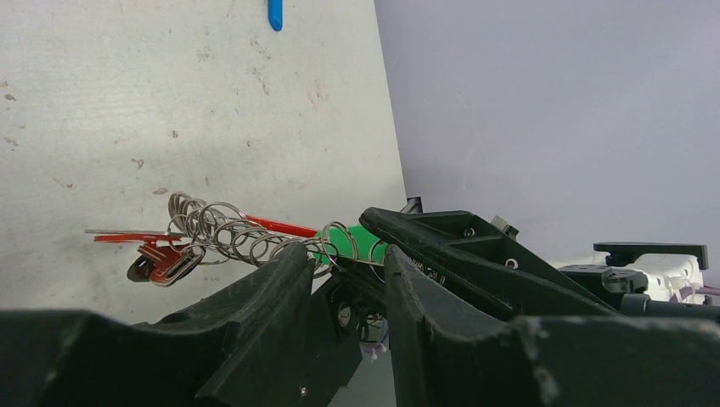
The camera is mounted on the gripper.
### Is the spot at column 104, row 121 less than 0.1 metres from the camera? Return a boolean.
False

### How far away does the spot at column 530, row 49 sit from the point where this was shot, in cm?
61.4 centimetres

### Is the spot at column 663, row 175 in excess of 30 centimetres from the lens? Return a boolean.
True

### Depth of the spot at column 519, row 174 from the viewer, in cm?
68.0 centimetres

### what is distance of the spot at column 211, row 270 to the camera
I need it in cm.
29.1 centimetres

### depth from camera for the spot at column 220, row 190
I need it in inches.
12.0 inches

